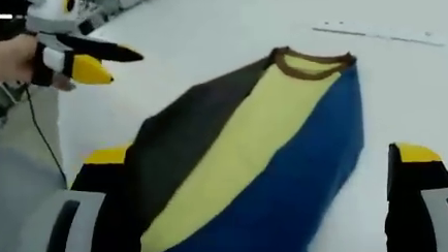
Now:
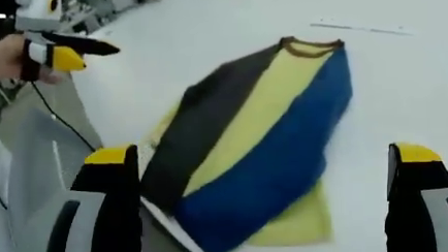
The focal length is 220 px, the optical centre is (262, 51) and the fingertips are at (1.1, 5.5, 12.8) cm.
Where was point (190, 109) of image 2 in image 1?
[146, 148]
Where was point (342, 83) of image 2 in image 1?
[351, 111]
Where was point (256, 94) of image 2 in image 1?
[234, 130]
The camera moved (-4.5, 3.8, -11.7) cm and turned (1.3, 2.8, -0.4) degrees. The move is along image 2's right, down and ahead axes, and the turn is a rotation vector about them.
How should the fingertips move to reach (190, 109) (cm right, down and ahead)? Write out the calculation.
Same point in image 1: (146, 148)
Lens distortion: too large to triangulate
Depth by eye ≈ 35.2 cm
Right of the camera ≈ -12.3 cm
Down from the camera ≈ 10.0 cm
From the fingertips = (right, down, depth) - fingertips = (-12.3, 10.0, 35.2) - (1.1, 5.5, 12.8) = (-13.4, 4.5, 22.4) cm
Would closing now pinch that exact spot? no
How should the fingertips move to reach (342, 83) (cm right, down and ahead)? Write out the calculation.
Same point in image 1: (351, 111)
Lens distortion: too large to triangulate
Depth by eye ≈ 33.9 cm
Right of the camera ≈ 13.0 cm
Down from the camera ≈ 5.1 cm
From the fingertips = (right, down, depth) - fingertips = (13.0, 5.1, 33.9) - (1.1, 5.5, 12.8) = (11.9, -0.4, 21.1) cm
Would closing now pinch that exact spot? no
